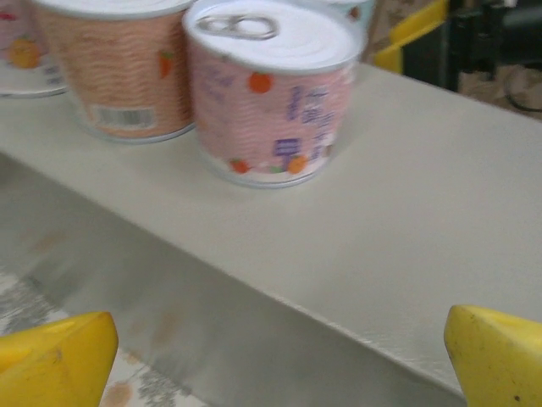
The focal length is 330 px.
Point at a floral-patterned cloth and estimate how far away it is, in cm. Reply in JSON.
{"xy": [134, 385], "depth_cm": 40.1}
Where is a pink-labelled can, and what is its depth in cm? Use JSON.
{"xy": [273, 61], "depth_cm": 12.1}
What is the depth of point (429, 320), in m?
0.12
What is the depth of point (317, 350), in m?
0.14
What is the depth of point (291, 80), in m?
0.12
